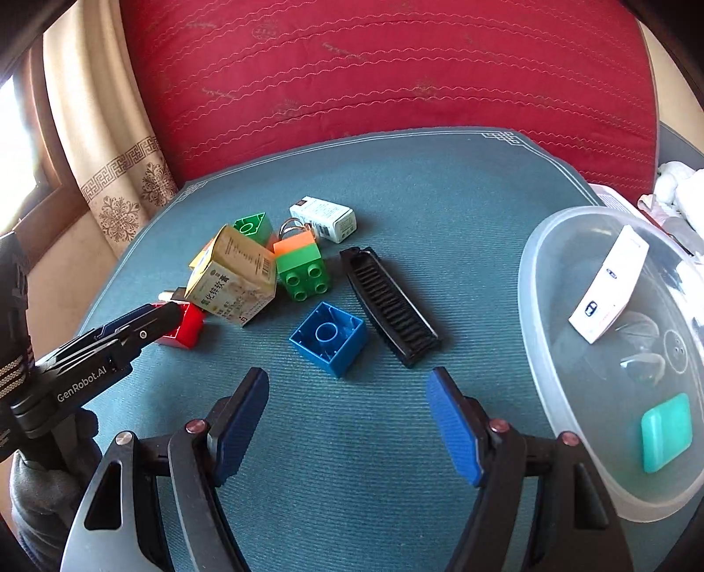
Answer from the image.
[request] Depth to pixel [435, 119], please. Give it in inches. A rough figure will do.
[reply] I'd say 19 in.
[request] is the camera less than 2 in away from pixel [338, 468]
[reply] Nope
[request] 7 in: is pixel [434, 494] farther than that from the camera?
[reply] Nope
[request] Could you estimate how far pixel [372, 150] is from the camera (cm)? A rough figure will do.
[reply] Around 39 cm.
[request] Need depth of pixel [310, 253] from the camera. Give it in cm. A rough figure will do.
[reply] I'd estimate 18 cm.
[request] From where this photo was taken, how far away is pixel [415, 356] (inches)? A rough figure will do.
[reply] The depth is 5 in.
